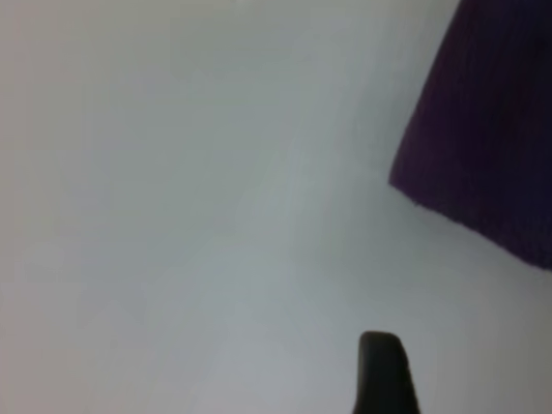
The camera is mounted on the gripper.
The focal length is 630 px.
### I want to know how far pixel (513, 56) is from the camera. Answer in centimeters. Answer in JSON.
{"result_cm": 21.9}

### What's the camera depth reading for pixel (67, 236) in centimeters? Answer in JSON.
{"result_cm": 27.2}

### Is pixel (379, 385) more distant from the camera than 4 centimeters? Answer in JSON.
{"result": true}

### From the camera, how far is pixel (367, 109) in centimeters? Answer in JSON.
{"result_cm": 25.1}

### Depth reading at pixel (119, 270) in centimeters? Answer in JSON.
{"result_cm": 27.0}

